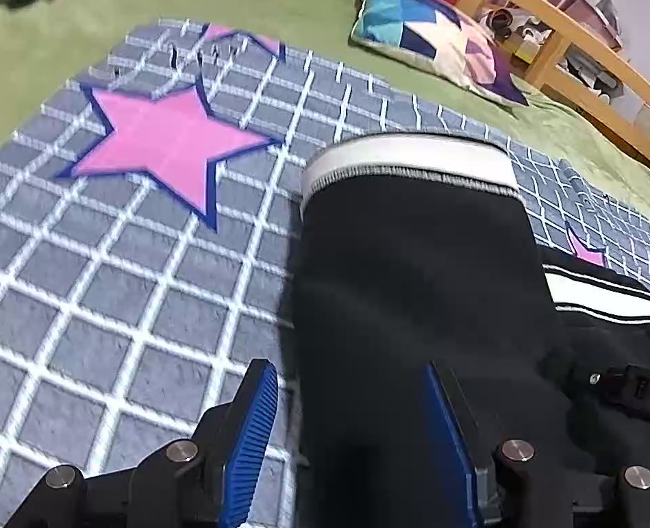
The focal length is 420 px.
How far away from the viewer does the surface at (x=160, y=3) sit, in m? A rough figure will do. 0.52 metres.
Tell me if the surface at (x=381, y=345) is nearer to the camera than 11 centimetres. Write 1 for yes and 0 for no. 0
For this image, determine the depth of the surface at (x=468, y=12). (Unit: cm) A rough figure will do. 89 centimetres.
